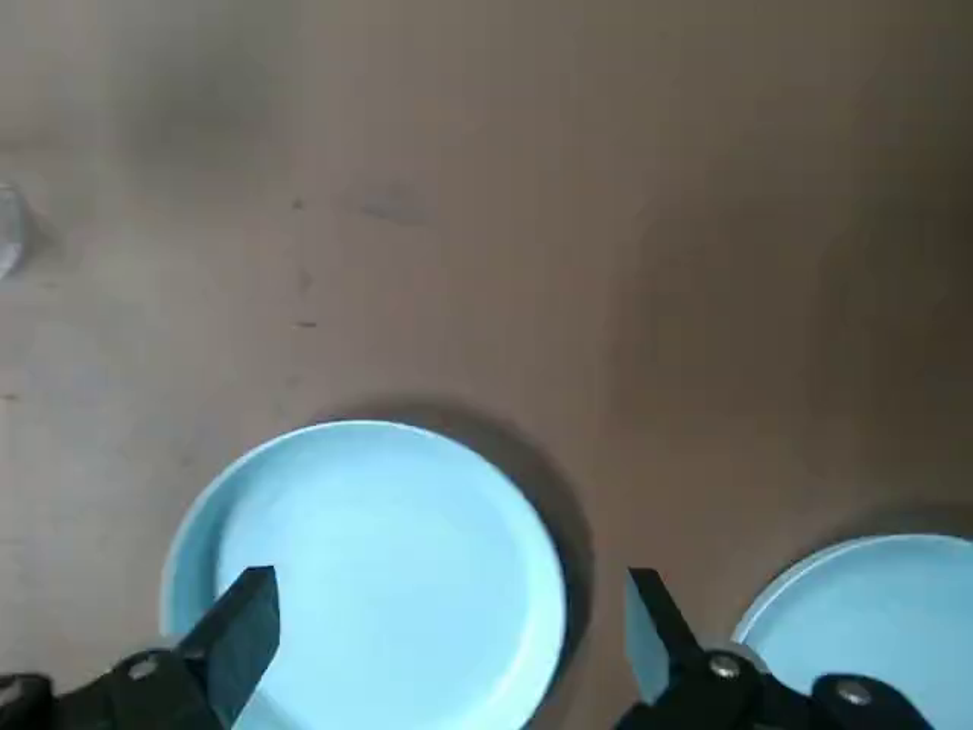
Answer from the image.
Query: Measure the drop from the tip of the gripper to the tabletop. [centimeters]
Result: 13.2
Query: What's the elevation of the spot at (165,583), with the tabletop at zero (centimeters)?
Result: 1.5
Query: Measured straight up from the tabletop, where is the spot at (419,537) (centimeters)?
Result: 0.0
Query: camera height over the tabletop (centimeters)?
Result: 28.2
